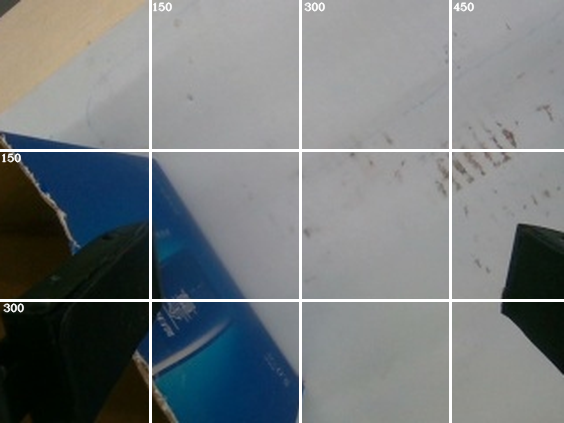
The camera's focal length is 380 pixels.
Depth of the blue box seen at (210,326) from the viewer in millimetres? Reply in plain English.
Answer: 261 millimeters from the camera.
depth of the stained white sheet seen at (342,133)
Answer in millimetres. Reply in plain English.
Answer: Somewhere near 320 millimeters.
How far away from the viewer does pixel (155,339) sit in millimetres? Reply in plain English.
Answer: I'd say 202 millimeters.
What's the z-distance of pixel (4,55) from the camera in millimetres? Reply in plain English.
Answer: About 370 millimeters.
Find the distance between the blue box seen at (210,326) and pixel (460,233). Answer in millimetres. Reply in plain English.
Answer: I'd say 211 millimeters.
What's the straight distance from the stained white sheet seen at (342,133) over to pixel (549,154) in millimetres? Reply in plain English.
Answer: About 164 millimeters.
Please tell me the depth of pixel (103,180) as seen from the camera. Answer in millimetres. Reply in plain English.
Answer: I'd say 247 millimeters.
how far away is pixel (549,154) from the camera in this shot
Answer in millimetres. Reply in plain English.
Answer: Roughly 296 millimeters from the viewpoint.
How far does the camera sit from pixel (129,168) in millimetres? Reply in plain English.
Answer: The depth is 291 millimeters.
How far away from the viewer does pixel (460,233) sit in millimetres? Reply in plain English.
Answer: The depth is 311 millimeters.
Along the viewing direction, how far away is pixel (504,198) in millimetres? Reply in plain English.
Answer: Approximately 304 millimeters.
